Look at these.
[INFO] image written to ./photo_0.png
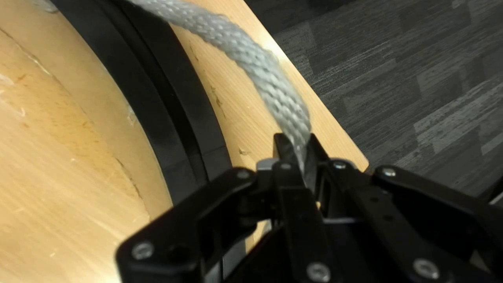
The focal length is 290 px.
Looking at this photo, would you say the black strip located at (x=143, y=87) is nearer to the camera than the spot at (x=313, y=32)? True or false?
true

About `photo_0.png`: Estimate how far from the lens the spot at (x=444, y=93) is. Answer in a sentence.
The scene depth at the spot at (x=444, y=93) is 166.4cm.

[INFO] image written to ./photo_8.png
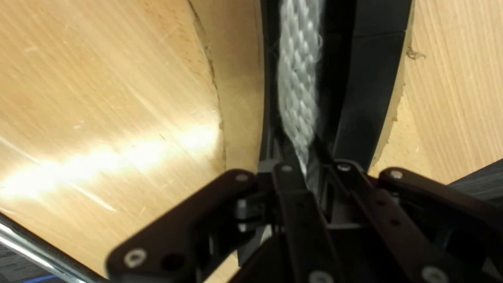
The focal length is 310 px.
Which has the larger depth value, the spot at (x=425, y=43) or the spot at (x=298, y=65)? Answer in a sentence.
Between the spot at (x=425, y=43) and the spot at (x=298, y=65), the greater distance from the camera belongs to the spot at (x=425, y=43).

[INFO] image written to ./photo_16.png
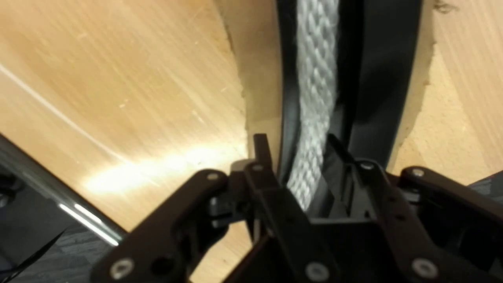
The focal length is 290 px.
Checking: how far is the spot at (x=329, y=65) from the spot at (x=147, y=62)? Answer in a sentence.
The segment joining the spot at (x=329, y=65) and the spot at (x=147, y=62) has a length of 14.1cm.

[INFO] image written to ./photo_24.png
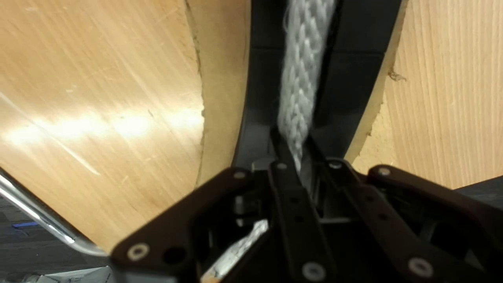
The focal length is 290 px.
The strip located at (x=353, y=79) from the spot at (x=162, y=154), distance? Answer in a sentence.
From the strip located at (x=353, y=79) to the spot at (x=162, y=154) it is 17.8cm.

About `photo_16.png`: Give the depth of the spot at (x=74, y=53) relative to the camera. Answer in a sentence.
Relative to the camera, the spot at (x=74, y=53) sits at a depth of 21.5cm.

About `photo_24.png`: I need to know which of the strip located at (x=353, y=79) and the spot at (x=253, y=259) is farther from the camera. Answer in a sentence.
Comparing the spot at (x=253, y=259) and the strip located at (x=353, y=79), the more distant object is the strip located at (x=353, y=79).

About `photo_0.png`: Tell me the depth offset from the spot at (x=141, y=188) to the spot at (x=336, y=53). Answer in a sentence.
The depth of the spot at (x=336, y=53) minus the depth of the spot at (x=141, y=188) comes out to 110.8cm.

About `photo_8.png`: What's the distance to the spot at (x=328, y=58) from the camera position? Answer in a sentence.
The spot at (x=328, y=58) has a depth from the camera of 14.2cm.

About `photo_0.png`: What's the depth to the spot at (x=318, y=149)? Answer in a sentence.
The spot at (x=318, y=149) is at a depth of 14.6cm.

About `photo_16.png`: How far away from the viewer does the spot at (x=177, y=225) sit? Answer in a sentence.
Measured from the camera, the spot at (x=177, y=225) is 9.0cm away.

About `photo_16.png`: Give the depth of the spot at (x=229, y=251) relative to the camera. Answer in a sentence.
The spot at (x=229, y=251) is at a depth of 31.9cm.

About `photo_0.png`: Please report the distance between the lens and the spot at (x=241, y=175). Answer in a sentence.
Relative to the camera, the spot at (x=241, y=175) sits at a depth of 11.7cm.

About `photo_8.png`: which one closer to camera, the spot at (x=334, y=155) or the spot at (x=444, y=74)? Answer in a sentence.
For the spot at (x=334, y=155) versus the spot at (x=444, y=74), closer to the camera is the spot at (x=334, y=155).

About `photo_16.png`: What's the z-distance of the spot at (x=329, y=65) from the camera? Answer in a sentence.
The z-distance from the camera to the spot at (x=329, y=65) is 14.0cm.

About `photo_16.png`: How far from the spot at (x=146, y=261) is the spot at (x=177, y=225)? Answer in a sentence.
The segment joining the spot at (x=177, y=225) and the spot at (x=146, y=261) has a length of 1.5cm.

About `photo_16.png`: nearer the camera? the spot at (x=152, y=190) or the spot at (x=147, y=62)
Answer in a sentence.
Between the spot at (x=152, y=190) and the spot at (x=147, y=62), the one closer to the camera is the spot at (x=147, y=62).

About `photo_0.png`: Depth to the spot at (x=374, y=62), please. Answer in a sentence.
In camera coordinates, the spot at (x=374, y=62) has a depth of 146.5cm.

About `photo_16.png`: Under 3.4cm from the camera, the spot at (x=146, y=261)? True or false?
false

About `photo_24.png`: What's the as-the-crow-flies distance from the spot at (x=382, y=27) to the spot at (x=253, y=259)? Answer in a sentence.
From the spot at (x=382, y=27) to the spot at (x=253, y=259) it is 11.0cm.

